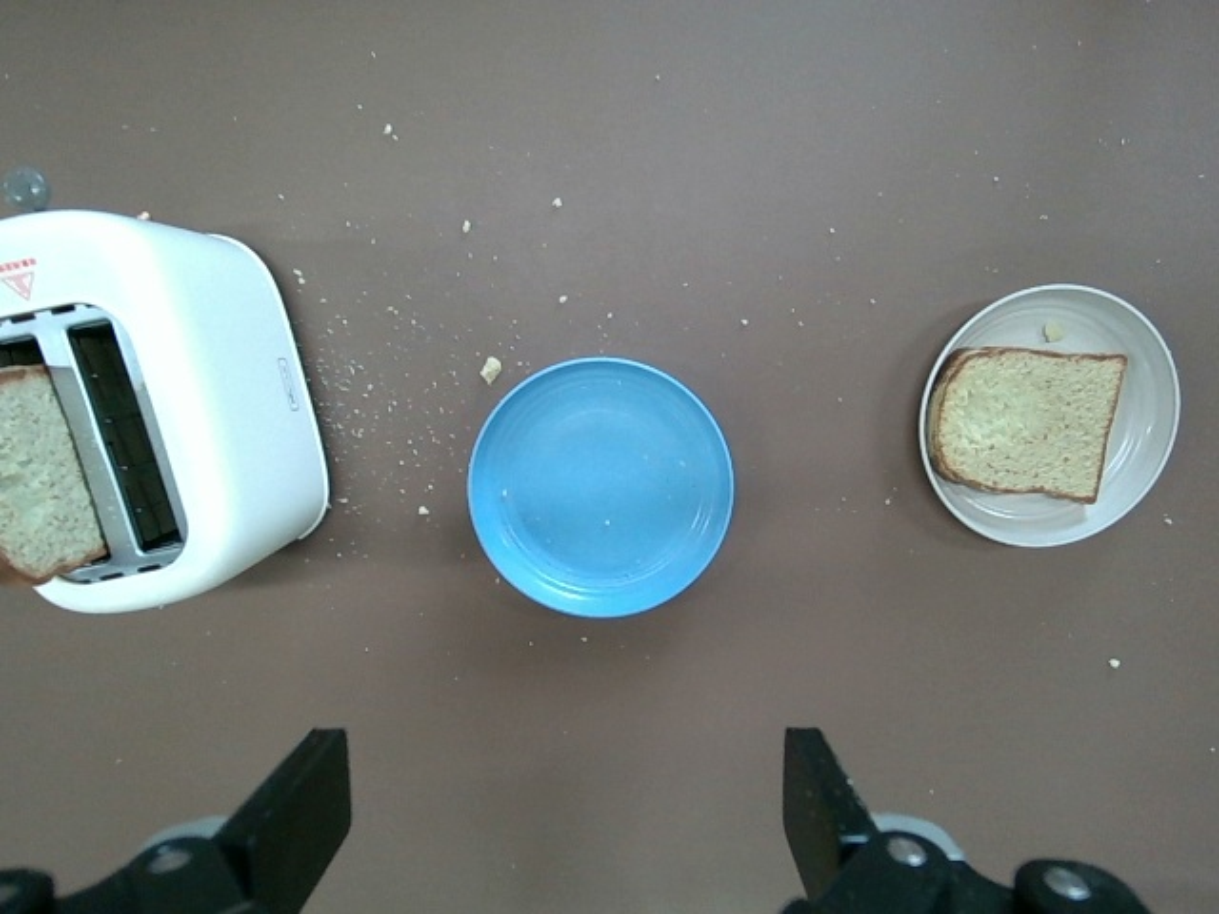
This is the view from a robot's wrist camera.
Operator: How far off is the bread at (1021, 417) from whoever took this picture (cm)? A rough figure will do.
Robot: Its depth is about 54 cm.
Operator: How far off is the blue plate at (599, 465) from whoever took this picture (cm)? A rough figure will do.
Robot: Its depth is about 56 cm.
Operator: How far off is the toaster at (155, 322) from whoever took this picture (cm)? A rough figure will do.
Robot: Its depth is about 39 cm.
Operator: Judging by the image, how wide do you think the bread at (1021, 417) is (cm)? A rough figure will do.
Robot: Roughly 14 cm.
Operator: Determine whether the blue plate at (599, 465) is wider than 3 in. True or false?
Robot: True.
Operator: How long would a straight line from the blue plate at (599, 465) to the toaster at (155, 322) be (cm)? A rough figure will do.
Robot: Looks like 30 cm.
